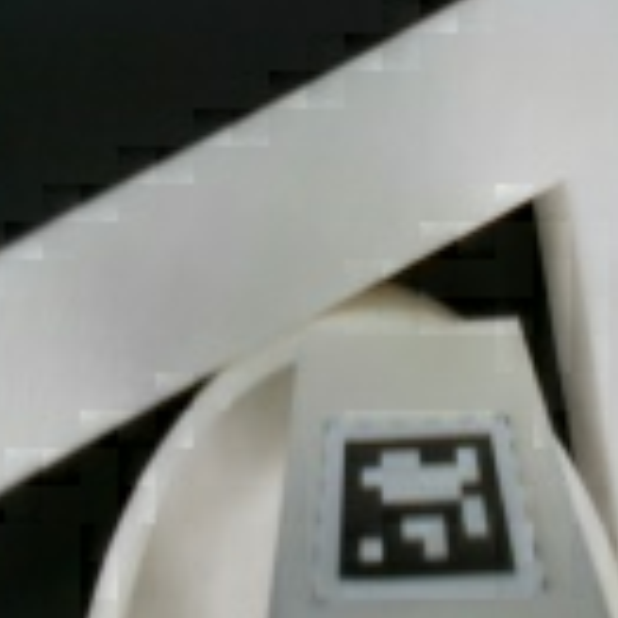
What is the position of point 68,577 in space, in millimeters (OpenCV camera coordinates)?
(-50, 32, 162)

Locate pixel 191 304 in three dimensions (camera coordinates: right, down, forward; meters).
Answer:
(-0.019, 0.000, 0.125)

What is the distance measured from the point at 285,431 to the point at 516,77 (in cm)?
6.0

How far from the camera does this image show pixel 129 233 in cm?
12.5

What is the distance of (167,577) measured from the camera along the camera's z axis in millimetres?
151

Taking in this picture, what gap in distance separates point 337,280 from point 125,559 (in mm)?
46

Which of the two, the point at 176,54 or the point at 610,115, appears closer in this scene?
the point at 610,115

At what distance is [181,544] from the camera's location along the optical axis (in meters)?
0.151

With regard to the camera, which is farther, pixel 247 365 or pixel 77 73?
pixel 77 73

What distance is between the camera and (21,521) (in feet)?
0.531

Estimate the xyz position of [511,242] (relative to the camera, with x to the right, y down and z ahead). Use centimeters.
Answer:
(4.1, -0.8, 14.9)

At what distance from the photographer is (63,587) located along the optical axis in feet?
0.533

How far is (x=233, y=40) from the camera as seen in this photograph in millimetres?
151

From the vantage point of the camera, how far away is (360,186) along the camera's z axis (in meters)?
0.122

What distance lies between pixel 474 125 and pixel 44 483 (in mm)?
98

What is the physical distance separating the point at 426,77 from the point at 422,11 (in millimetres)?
31

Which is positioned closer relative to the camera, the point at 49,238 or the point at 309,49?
the point at 49,238

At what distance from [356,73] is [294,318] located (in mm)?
25

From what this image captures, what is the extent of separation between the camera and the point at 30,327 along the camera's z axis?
12.7cm

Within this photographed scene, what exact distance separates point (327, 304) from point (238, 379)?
0.055 feet

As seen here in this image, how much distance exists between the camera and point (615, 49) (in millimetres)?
118
